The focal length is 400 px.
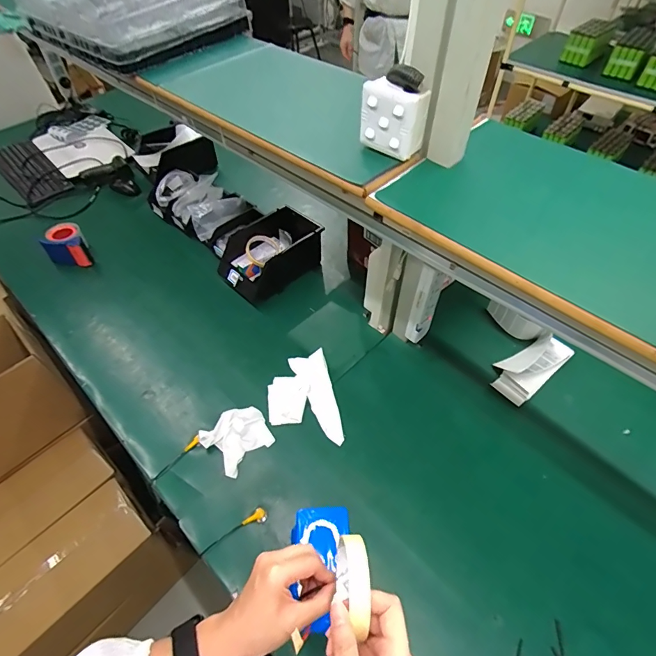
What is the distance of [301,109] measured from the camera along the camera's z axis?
4.036ft

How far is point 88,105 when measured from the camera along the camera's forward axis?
1.764 meters

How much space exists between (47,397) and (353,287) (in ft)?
2.945

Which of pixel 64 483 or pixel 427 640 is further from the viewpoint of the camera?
pixel 64 483

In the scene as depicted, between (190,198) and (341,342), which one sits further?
(190,198)

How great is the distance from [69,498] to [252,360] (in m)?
0.691

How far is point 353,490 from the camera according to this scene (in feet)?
2.447

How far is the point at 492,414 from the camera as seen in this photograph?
2.738 feet

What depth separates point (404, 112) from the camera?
1.754 feet

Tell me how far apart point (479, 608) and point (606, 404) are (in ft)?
1.602

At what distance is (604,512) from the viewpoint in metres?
0.732

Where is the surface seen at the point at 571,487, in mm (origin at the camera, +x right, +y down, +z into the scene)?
(458, 299, 753)

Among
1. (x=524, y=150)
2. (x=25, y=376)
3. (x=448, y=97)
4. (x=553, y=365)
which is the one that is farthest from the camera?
(x=25, y=376)

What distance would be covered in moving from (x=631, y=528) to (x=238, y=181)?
142.2cm

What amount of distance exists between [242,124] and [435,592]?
1.205 m

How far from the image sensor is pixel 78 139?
1.621 meters

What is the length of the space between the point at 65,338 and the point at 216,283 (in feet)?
1.298

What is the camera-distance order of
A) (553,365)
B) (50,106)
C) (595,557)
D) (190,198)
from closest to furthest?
(595,557)
(553,365)
(190,198)
(50,106)

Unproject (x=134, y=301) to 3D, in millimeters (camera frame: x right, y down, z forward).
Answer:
(-527, -73, 1091)

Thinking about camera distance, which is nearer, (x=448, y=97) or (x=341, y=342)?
(x=448, y=97)

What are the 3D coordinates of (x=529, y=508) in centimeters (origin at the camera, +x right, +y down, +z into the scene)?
(35.3, 31.5, 70.1)

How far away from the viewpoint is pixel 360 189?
1.854 ft

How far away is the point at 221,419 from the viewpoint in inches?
31.73
